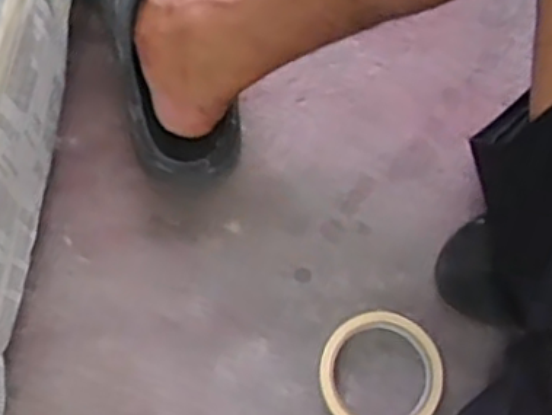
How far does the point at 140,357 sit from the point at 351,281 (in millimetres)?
185

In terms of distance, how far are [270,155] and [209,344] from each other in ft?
0.566

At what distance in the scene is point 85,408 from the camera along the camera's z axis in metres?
0.686

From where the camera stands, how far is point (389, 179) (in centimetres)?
73.0

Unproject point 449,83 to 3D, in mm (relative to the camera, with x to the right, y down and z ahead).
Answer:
(158, -113, 768)

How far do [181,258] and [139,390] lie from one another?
4.48 inches

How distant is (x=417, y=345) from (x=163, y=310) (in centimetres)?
21.0

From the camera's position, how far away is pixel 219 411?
679 mm

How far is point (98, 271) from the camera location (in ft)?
2.356

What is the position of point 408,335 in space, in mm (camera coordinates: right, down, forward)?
(107, 103, 688)

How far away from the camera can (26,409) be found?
686 mm

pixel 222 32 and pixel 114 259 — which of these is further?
pixel 114 259

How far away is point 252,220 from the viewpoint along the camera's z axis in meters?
0.730

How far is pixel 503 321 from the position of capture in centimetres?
68.9

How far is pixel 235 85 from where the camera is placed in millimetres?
658

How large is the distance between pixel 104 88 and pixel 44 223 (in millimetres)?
132

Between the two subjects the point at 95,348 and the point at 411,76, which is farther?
the point at 411,76

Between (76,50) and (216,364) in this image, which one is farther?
(76,50)

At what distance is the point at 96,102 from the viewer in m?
0.755

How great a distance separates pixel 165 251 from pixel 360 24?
253 millimetres

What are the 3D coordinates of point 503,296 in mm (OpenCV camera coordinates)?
(184, 72, 687)
